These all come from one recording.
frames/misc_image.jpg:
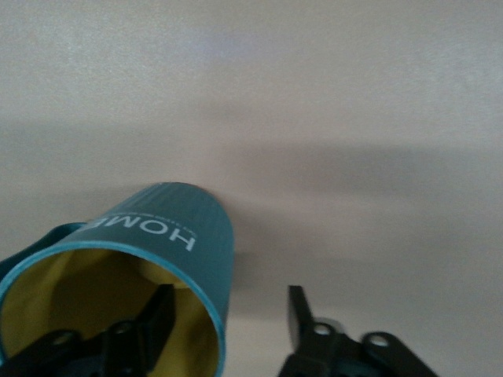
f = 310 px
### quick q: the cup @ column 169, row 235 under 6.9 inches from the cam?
Yes

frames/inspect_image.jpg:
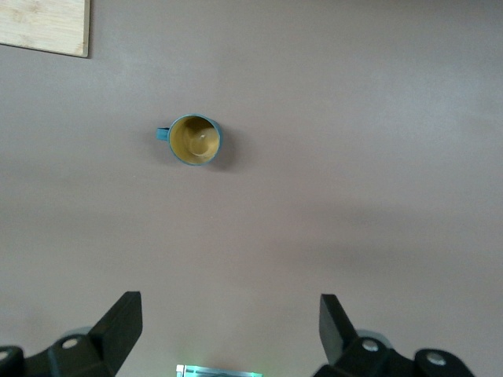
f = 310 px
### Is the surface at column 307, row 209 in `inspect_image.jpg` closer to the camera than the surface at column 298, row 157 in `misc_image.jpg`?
No

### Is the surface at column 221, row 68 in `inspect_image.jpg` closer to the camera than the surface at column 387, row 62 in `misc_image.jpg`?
No

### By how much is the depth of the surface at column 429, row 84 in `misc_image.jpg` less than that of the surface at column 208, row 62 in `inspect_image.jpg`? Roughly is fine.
15 inches

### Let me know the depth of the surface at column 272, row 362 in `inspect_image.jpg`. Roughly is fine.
27 inches

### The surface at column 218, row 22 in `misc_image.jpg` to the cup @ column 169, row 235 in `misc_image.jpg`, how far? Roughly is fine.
5 inches

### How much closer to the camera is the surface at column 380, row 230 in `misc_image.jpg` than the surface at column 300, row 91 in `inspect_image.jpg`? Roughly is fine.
14 inches

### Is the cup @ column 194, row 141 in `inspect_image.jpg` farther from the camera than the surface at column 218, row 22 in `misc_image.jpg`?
Yes

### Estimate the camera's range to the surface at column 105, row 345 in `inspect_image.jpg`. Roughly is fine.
5 inches

